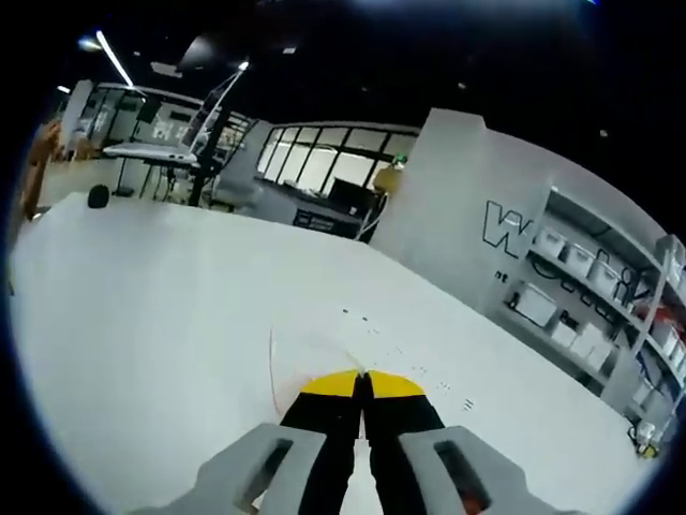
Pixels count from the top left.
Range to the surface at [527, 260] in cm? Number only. 189
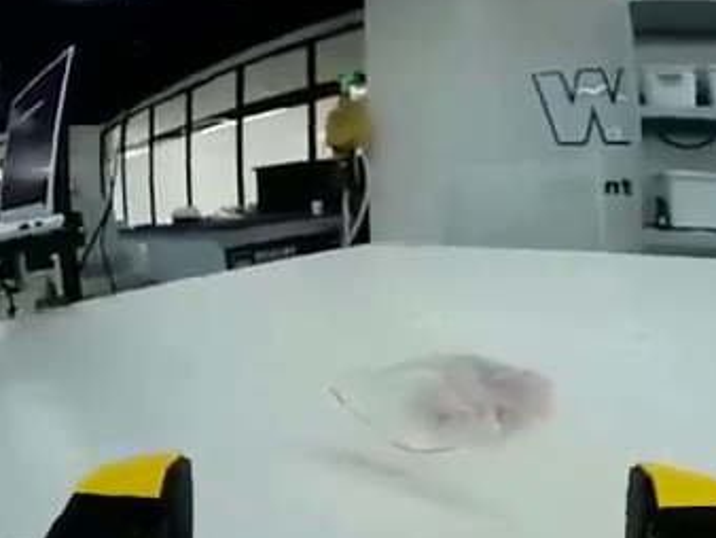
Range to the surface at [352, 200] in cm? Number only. 283
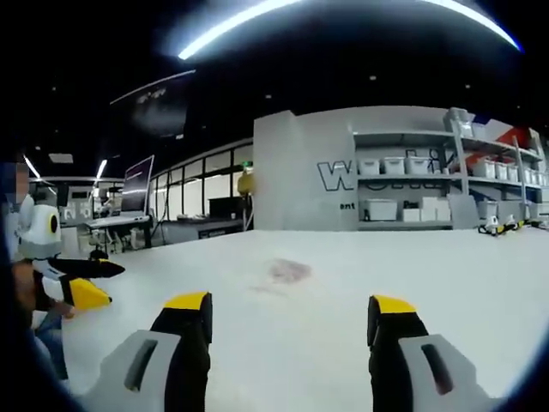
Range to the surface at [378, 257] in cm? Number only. 48
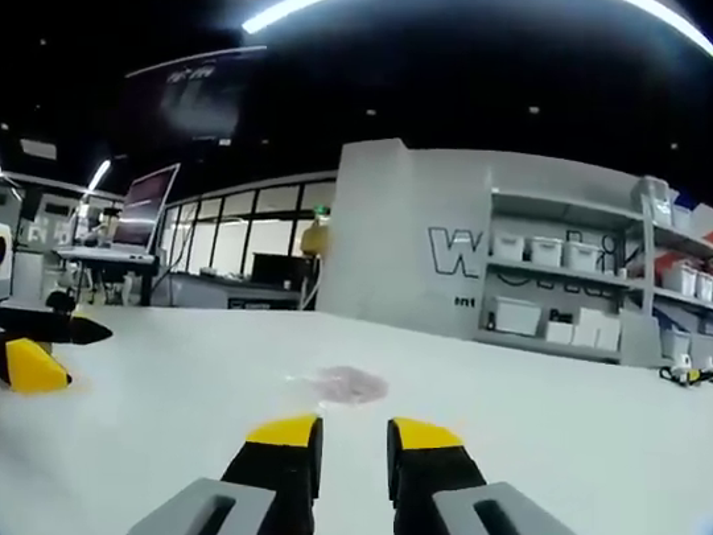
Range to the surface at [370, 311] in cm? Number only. 291
